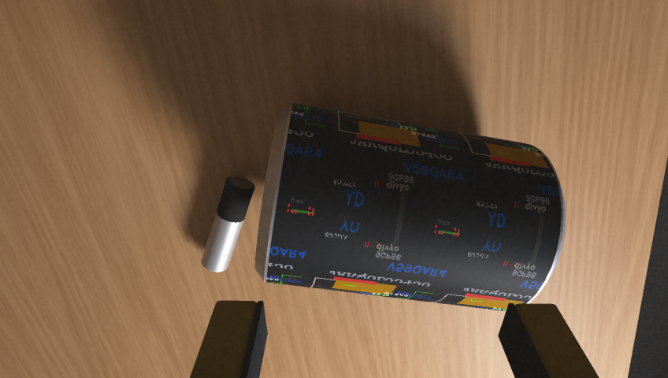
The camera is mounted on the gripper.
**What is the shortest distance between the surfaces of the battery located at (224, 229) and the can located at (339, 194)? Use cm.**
0.8 cm

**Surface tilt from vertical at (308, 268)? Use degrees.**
69 deg

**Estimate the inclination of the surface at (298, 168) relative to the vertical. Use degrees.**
51 deg

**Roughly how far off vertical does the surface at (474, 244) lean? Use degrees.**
81 deg

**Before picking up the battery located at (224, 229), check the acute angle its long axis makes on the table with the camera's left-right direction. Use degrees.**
69 deg

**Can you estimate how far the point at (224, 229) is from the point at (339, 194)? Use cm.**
8.8 cm

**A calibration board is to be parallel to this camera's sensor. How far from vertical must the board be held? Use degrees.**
67 deg

